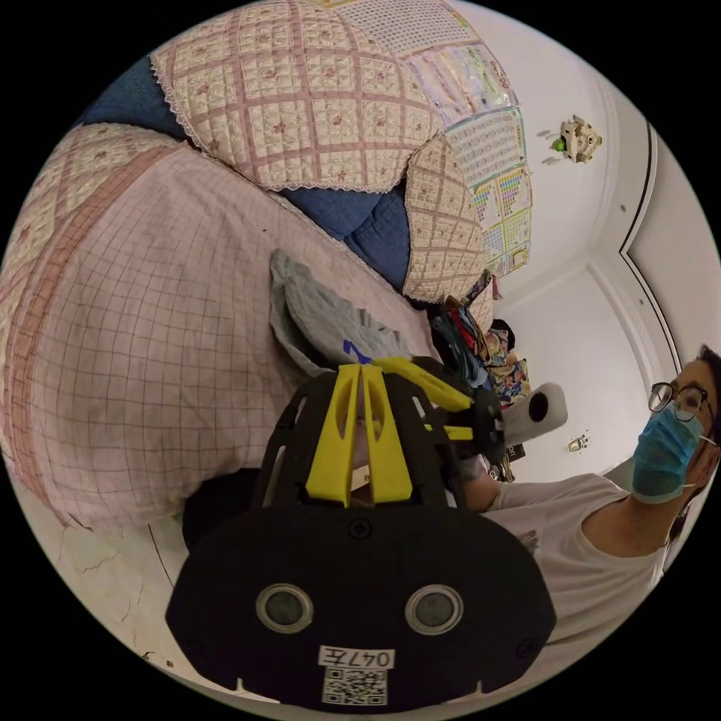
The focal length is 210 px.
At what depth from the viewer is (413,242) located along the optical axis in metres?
0.81

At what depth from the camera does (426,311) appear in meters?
1.19

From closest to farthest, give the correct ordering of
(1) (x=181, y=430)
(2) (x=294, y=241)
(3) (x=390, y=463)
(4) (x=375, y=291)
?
(3) (x=390, y=463)
(1) (x=181, y=430)
(2) (x=294, y=241)
(4) (x=375, y=291)

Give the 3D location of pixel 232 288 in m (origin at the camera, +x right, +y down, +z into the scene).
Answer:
(-0.183, -0.111, 0.252)

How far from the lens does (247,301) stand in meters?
0.27

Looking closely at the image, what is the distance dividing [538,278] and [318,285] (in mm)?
3199

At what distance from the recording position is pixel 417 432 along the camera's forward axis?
80 millimetres

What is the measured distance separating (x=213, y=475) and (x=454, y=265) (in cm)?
135.2

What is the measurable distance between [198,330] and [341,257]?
1.813 feet

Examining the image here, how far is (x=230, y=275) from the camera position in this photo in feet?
0.84

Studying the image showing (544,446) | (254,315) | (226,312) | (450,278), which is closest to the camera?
(226,312)

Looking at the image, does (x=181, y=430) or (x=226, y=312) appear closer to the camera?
(x=181, y=430)

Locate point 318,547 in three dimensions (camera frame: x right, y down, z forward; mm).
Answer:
(-11, 47, 42)

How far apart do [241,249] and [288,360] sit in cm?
20.9

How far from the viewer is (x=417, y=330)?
3.481 ft

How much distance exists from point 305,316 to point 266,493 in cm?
30.6

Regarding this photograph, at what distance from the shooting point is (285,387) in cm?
27.1

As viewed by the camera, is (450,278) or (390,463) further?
(450,278)

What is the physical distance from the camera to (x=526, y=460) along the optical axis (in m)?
2.21

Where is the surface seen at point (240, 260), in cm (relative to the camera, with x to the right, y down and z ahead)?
(-19.6, -17.1, 28.0)

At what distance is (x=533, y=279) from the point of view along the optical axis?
218.0 cm

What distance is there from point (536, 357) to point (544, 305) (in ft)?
2.42

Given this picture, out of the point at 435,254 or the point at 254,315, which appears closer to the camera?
the point at 254,315
